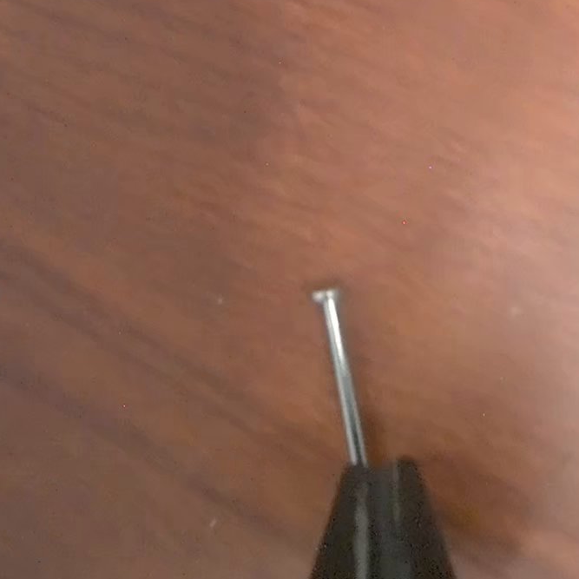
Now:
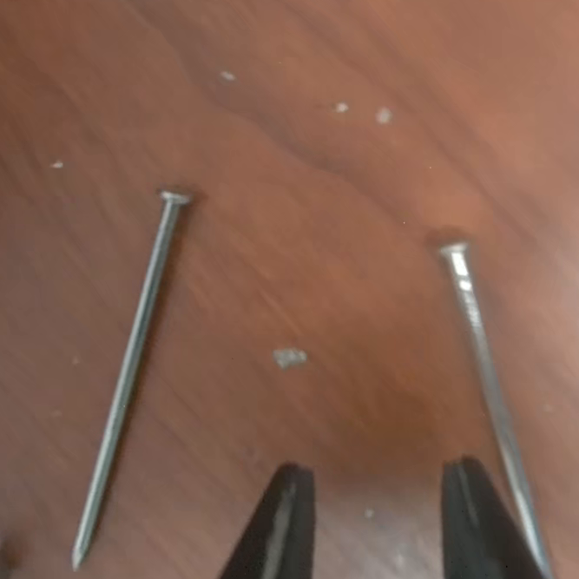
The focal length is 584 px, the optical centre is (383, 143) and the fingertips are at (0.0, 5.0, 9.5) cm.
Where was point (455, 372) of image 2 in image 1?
[123, 521]
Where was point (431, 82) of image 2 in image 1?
[23, 250]
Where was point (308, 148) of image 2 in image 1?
out of view
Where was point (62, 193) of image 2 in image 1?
out of view
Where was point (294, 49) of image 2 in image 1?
out of view
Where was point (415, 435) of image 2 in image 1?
out of view
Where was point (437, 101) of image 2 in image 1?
[33, 267]
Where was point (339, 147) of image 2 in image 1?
out of view
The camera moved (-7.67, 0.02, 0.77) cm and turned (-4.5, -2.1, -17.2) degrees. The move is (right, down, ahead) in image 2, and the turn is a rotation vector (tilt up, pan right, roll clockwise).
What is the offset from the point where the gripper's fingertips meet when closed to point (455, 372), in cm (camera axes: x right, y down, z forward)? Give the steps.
In image 1: (123, 521)
Lens distortion: small
With the camera's turn undone = (123, 521) rotated by (4.5, 2.1, 17.2) degrees = (71, 370)
Parallax in x = 71 − 455 = -384 px
Pixels from centre = 71 − 383 = -312 px
Depth = (focal length × move right − pixels from centre × move ahead) / parallax = (584 × (-7.67) − (-312) × 0.77) / (-384) = (-4479.28 − (-240.24)) / (-384) = -4239.04 / (-384) = 11.0 cm
Right of the camera ≈ 1.4 cm
Down from the camera ≈ 4.0 cm
From the fingertips = (right, down, depth) − fingertips = (1.4, 4.0, 11.0) − (0.0, 5.0, 9.5) = (1.4, -1.0, 1.5) cm
Is that point where the fingertips would close? no
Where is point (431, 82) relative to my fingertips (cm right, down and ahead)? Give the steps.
In image 1: (23, 250)
Lens distortion: small
With the camera's turn undone = (23, 250) rotated by (4.5, 2.1, 17.2) degrees = (45, 97)
Parallax in x = 45 − 431 = -386 px
Pixels from centre = 45 − 383 = -338 px
Depth = (focal length × move right − pixels from centre × move ahead) / parallax = (584 × (-7.67) − (-338) × 0.77) / (-386) = (-4479.28 − (-260.26)) / (-386) = -4219.02 / (-386) = 10.9 cm
Right of the camera = (x − centre x) × depth / focal length = (431 − 383) × 10.9 / 584 = 0.9 cm
Down from the camera = (y − centre y) × depth / focal length = (82 − 143) × 10.9 / 584 = -1.1 cm
From the fingertips = (right, down, depth) − fingertips = (0.9, -1.1, 10.9) − (0.0, 5.0, 9.5) = (0.9, -6.1, 1.4) cm
Is that point where the fingertips would close? no
